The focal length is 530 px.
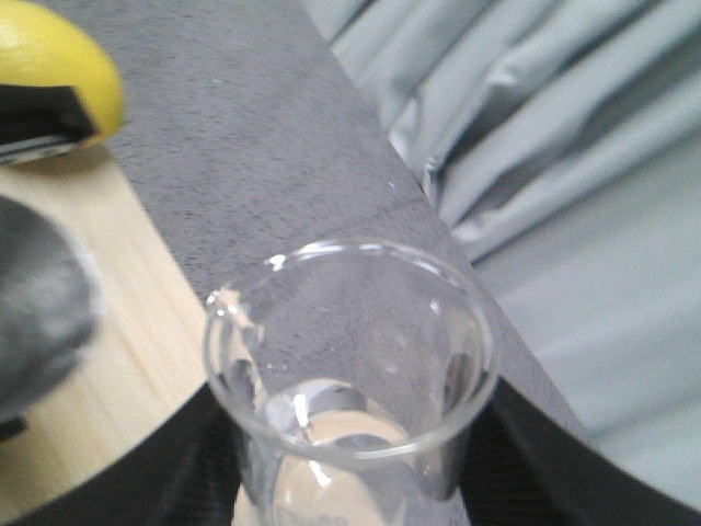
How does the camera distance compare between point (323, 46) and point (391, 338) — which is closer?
point (391, 338)

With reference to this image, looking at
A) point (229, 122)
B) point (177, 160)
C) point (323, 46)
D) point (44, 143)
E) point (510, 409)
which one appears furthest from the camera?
point (323, 46)

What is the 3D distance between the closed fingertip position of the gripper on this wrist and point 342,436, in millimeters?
11

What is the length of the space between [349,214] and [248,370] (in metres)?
0.361

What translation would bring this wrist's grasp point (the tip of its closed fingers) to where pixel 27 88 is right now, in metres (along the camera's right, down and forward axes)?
(-0.101, -0.082, 0.050)

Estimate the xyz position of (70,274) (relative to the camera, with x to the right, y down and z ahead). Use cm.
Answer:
(-6.0, 0.5, 11.5)

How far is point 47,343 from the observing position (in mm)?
115

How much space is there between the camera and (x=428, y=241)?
52.7 cm

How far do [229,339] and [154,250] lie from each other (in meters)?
0.213

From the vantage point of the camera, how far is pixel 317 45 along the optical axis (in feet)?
1.885

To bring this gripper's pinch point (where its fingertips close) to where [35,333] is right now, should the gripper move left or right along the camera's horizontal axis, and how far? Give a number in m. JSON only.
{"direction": "left", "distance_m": 0.070}

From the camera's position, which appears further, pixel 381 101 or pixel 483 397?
pixel 381 101

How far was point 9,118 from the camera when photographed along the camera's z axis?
6.36 inches

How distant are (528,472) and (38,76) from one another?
24.6 centimetres

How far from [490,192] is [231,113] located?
259 millimetres

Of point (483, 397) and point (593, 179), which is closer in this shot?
point (483, 397)

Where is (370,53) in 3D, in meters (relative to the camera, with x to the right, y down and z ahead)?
(0.017, -0.208, 0.566)

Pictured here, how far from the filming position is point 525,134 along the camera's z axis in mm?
482

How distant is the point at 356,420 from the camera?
12.2 centimetres

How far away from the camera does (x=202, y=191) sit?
0.364 meters

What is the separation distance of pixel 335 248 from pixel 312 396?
3.9 centimetres

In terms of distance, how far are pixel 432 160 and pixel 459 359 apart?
1.521ft

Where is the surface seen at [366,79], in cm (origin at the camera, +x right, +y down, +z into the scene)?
(1.2, -18.3, 57.3)

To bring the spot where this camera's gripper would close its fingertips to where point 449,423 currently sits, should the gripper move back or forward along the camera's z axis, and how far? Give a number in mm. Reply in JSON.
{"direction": "back", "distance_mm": 29}

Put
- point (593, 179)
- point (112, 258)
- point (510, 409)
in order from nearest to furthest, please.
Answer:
1. point (510, 409)
2. point (112, 258)
3. point (593, 179)

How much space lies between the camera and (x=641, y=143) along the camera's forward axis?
0.438 meters

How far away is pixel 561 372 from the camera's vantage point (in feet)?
1.772
